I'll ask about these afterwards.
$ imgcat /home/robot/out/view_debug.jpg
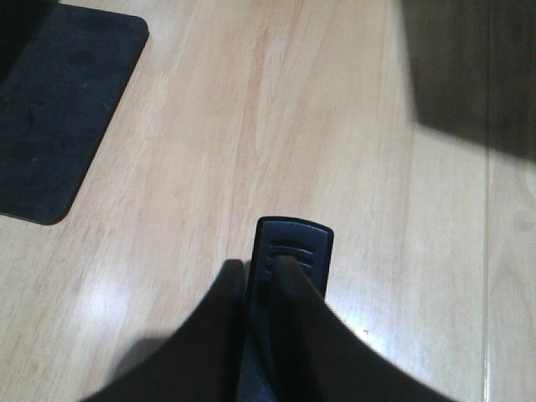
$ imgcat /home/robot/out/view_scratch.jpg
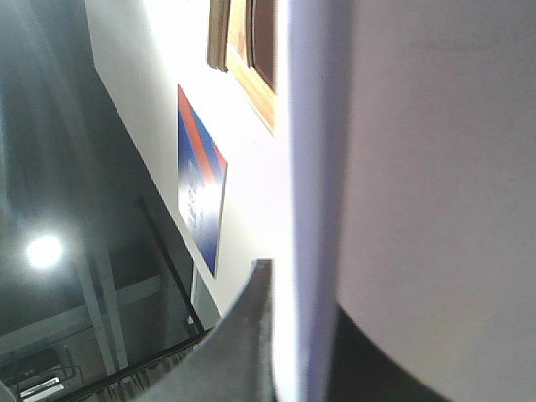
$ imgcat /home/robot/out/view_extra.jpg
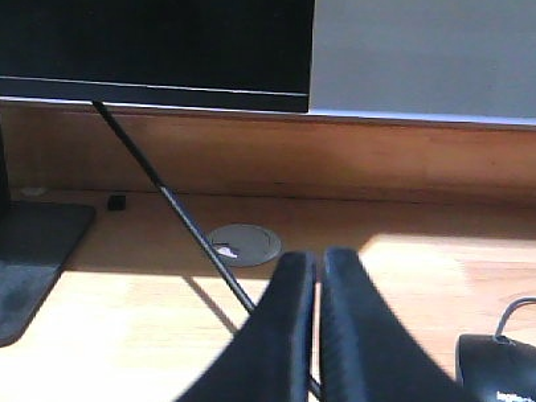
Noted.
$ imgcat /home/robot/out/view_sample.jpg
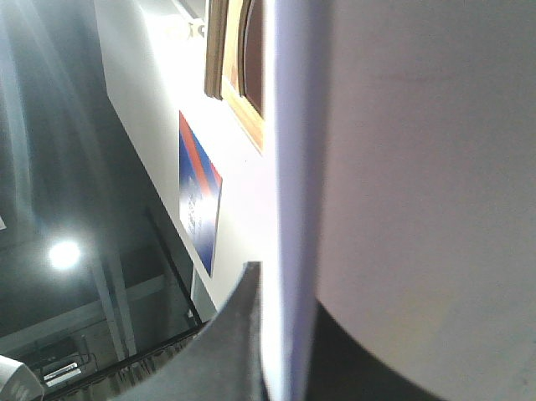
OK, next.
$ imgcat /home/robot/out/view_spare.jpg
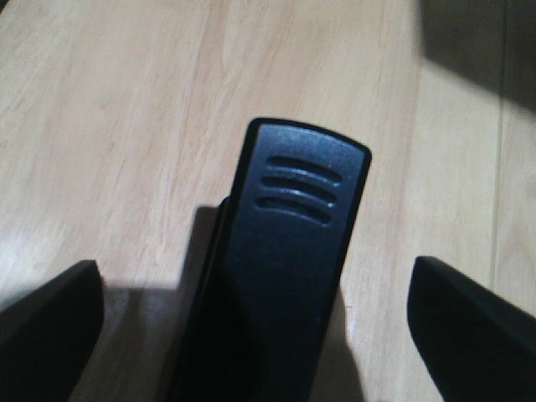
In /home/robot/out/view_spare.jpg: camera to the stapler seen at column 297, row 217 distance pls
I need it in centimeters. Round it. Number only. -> 9
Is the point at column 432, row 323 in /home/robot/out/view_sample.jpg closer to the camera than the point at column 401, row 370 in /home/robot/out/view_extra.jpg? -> nope
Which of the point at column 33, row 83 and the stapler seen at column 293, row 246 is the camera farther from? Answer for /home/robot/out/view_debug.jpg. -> point at column 33, row 83
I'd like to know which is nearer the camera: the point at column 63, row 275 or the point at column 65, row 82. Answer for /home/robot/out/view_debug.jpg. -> point at column 63, row 275
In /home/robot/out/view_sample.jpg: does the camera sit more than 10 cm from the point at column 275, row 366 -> nope
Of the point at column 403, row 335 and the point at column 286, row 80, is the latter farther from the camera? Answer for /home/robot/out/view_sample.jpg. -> nope
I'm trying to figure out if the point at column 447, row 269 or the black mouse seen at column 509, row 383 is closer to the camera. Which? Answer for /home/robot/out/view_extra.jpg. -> black mouse seen at column 509, row 383
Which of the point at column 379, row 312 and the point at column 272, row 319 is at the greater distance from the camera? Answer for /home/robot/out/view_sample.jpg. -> point at column 379, row 312
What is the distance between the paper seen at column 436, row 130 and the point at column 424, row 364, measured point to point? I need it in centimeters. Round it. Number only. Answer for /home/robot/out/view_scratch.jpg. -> 21
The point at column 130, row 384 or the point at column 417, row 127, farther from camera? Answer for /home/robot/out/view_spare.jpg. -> point at column 417, row 127
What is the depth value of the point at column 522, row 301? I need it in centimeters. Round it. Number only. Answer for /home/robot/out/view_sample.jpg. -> 37
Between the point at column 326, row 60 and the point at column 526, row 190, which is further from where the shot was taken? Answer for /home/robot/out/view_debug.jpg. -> point at column 326, row 60
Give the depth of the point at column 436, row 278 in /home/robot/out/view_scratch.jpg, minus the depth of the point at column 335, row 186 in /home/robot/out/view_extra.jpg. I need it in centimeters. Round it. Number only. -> -24
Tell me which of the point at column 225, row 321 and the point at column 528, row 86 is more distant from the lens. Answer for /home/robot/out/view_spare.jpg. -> point at column 528, row 86
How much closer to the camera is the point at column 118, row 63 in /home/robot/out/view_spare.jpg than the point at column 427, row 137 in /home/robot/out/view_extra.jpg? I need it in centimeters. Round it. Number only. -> 43
